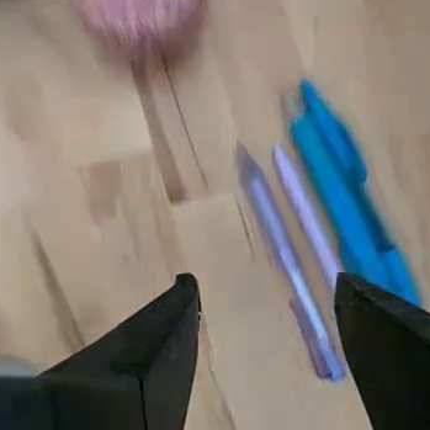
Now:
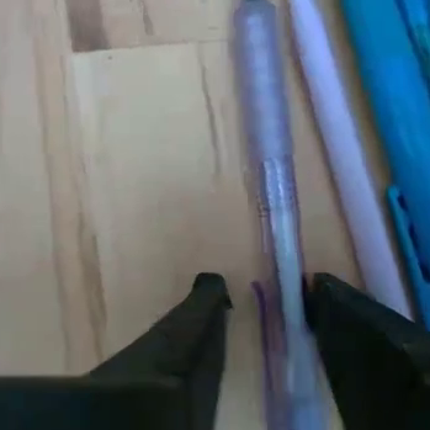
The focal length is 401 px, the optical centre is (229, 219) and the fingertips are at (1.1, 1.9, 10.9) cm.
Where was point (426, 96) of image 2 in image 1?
[354, 205]
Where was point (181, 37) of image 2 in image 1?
[225, 190]
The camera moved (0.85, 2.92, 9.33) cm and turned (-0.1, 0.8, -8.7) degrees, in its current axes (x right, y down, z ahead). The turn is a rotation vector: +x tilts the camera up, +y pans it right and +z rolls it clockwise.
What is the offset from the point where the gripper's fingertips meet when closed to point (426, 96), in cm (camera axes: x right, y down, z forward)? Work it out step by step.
In image 1: (354, 205)
Lens distortion: small
Corrected for the turn = (354, 205) rotated by (0.1, -0.8, 8.7) degrees = (349, 223)
Shift in y = 223 − 96 = 127 px
Pixels from centre = 223 − 219 = 4 px
Depth = (focal length × move down − pixels from centre × move ahead) / shift = (401 × 2.92 − 4 × 9.33) / 127 = (1170.92 − 37.32) / 127 = 1133.6 / 127 = 8.9 cm
Right of the camera = (x − centre x) × depth / focal length = (426 − 229) × 8.9 / 401 = 4.4 cm
Down from the camera = (y − centre y) × depth / focal length = (96 − 219) × 8.9 / 401 = -2.7 cm
From the fingertips = (right, down, depth) − fingertips = (4.4, -2.7, 8.9) − (1.1, 1.9, 10.9) = (3.3, -4.6, -2.0) cm
Between the fingers? no
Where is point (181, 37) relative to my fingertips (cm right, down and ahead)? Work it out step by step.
In image 1: (225, 190)
Lens distortion: small
Corrected for the turn = (225, 190) rotated by (0.1, -0.8, 8.7) degrees = (224, 189)
Shift in y = 189 − 37 = 152 px
Pixels from centre = 189 − 219 = -30 px
Depth = (focal length × move down − pixels from centre × move ahead) / shift = (401 × 2.92 − (-30) × 9.33) / 152 = (1170.92 − (-279.9)) / 152 = 1450.82 / 152 = 9.5 cm
Right of the camera = (x − centre x) × depth / focal length = (181 − 229) × 9.5 / 401 = -1.1 cm
Down from the camera = (y − centre y) × depth / focal length = (37 − 219) × 9.5 / 401 = -4.3 cm
From the fingertips = (right, down, depth) − fingertips = (-1.1, -4.3, 9.5) − (1.1, 1.9, 10.9) = (-2.2, -6.2, -1.4) cm
Between the fingers? no
